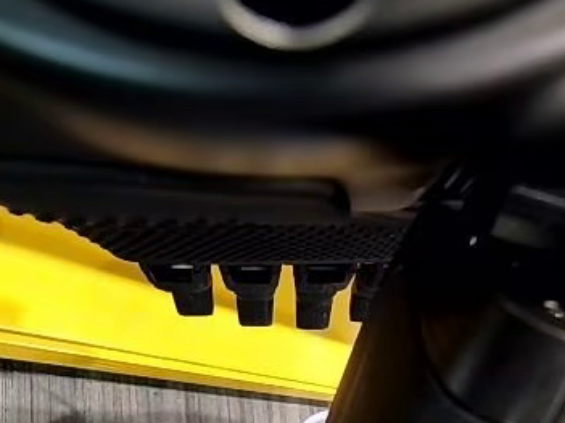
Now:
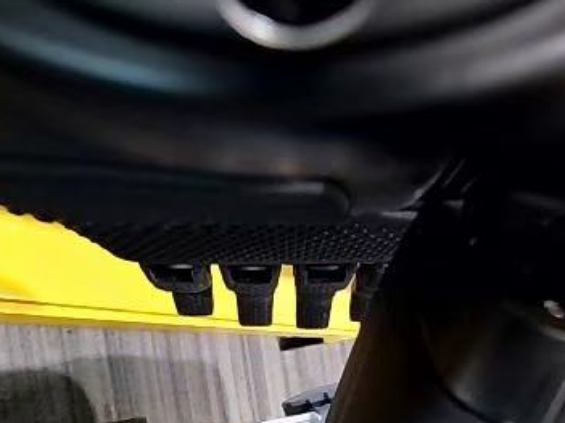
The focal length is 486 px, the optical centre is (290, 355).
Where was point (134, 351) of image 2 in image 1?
[210, 413]
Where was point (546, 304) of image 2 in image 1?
on the gripper
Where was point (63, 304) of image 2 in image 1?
[152, 353]
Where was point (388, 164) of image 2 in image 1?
on the gripper
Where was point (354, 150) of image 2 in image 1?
on the gripper
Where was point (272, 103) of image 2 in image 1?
on the gripper
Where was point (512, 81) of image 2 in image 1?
on the gripper
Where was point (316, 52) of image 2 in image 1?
on the gripper
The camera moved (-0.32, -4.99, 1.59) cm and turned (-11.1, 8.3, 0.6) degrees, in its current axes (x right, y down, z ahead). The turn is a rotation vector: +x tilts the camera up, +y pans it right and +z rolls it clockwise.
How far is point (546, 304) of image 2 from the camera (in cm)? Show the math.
In image 1: it moves with the camera, so can't triangulate
Estimated depth: about 5.1 cm
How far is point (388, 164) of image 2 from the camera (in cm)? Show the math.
In image 1: it moves with the camera, so can't triangulate
Estimated depth: about 5.5 cm
